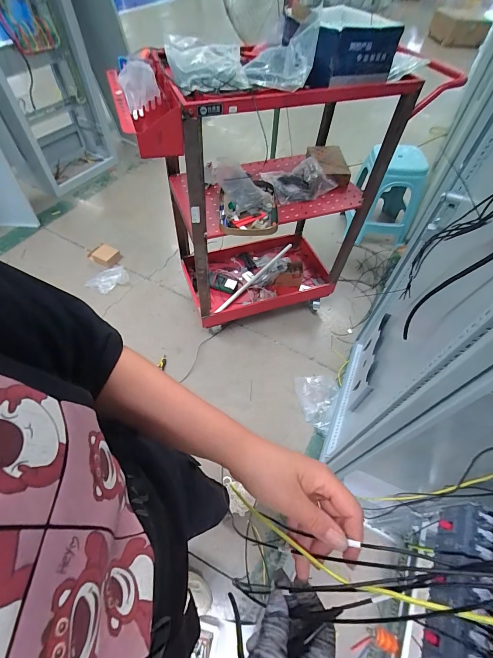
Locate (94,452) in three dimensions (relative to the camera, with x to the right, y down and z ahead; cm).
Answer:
(-9.0, 7.3, 18.4)

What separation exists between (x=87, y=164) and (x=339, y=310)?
1.880 meters

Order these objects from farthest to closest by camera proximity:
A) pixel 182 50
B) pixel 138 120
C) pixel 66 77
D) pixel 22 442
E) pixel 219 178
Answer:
1. pixel 66 77
2. pixel 219 178
3. pixel 182 50
4. pixel 138 120
5. pixel 22 442

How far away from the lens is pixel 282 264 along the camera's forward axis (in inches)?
57.55

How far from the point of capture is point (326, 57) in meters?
0.775

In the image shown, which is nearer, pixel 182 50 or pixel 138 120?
pixel 138 120

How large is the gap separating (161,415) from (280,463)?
126 mm

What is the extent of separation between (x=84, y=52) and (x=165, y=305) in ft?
4.219

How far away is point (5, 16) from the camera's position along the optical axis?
57.51 inches

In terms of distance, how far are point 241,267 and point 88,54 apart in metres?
1.276

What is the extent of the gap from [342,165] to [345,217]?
0.704 meters

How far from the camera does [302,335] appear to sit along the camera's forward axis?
5.007ft

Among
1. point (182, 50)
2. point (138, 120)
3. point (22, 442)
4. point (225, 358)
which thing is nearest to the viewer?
point (22, 442)

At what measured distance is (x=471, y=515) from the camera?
19.66 inches

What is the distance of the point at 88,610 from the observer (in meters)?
0.150

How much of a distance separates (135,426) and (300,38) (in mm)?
1037

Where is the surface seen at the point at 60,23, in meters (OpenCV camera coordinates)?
(-0.894, -1.470, 1.499)

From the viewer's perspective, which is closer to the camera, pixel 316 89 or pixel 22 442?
pixel 22 442

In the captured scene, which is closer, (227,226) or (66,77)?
(227,226)

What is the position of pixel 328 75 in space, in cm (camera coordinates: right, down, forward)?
(21.2, -65.2, 80.2)

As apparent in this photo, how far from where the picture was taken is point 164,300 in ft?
5.255

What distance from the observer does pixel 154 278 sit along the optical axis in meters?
1.664

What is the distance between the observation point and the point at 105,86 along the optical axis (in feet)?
5.419
